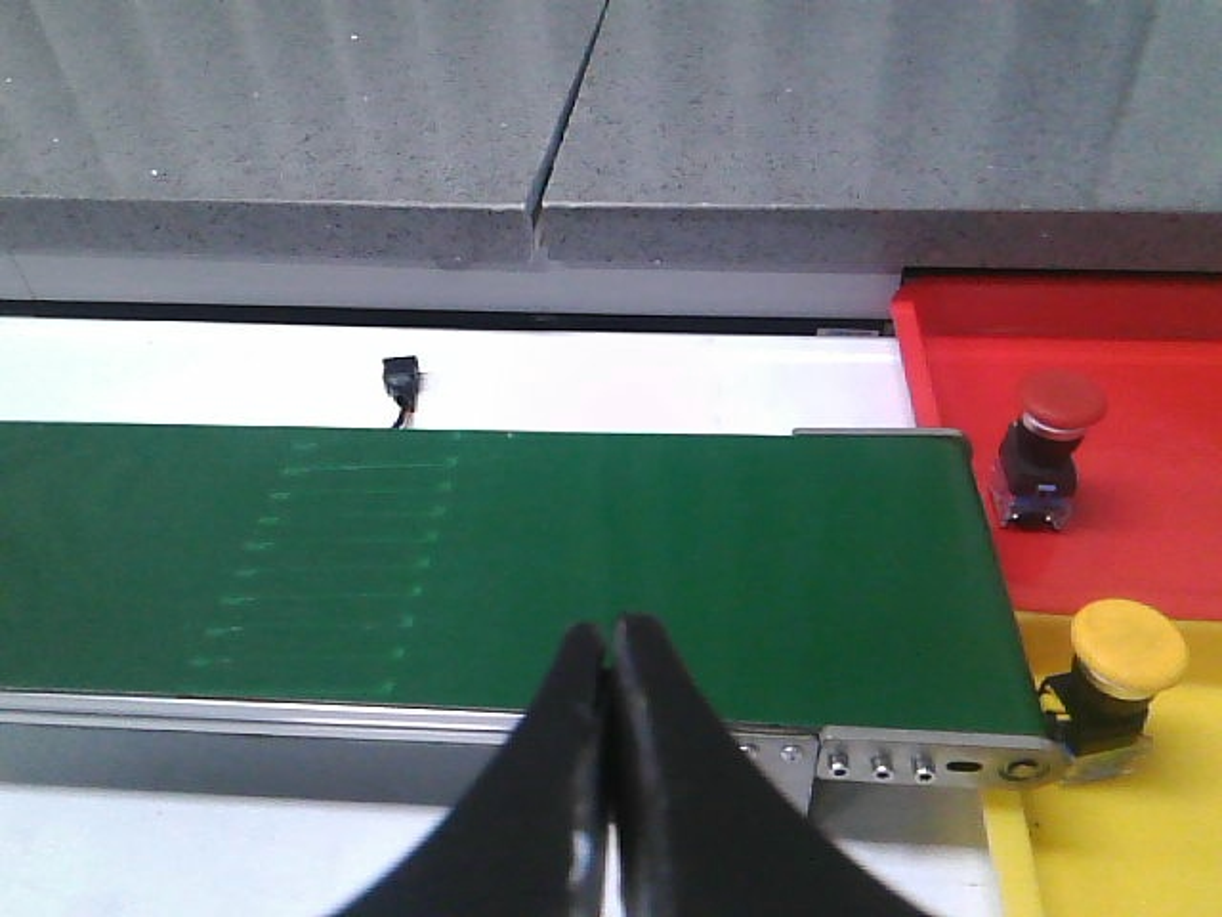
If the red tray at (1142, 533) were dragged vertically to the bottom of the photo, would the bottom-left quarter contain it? no
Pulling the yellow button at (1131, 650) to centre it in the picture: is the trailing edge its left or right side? right
